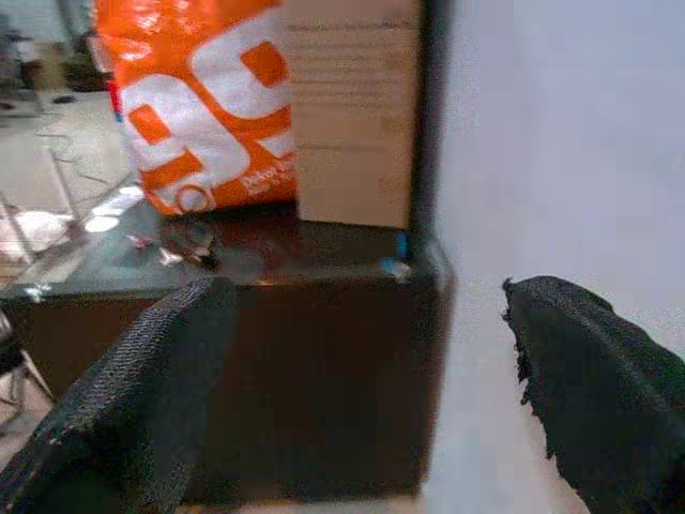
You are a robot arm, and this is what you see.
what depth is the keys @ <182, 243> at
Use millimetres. 635 millimetres
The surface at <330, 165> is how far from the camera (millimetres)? 624 millimetres
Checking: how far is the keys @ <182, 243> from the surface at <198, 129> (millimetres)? 171 millimetres
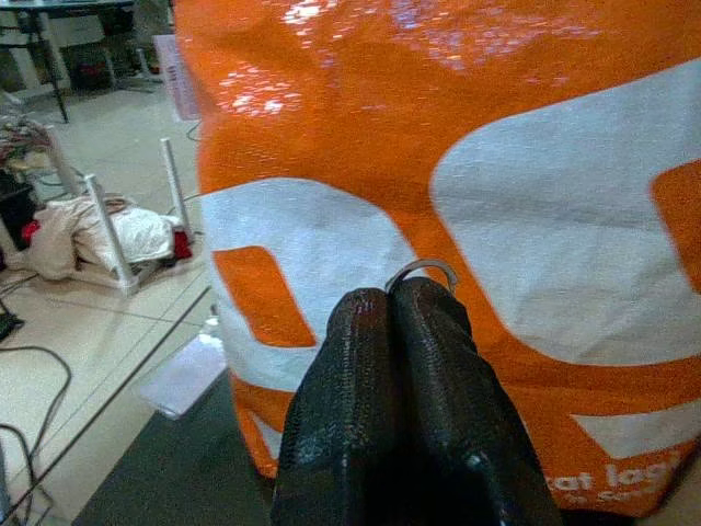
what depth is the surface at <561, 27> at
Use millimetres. 130 millimetres
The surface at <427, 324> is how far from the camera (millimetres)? 75 millimetres
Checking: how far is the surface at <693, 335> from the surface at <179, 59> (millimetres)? 283 millimetres
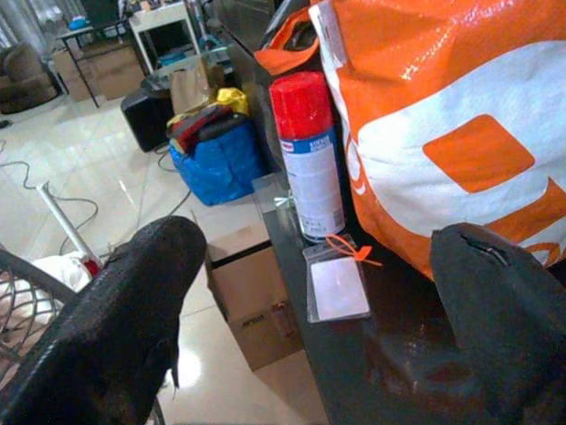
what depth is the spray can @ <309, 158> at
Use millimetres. 385 millimetres
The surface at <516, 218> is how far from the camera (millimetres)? 286 millimetres
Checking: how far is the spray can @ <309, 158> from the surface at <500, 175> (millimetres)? 179 millimetres
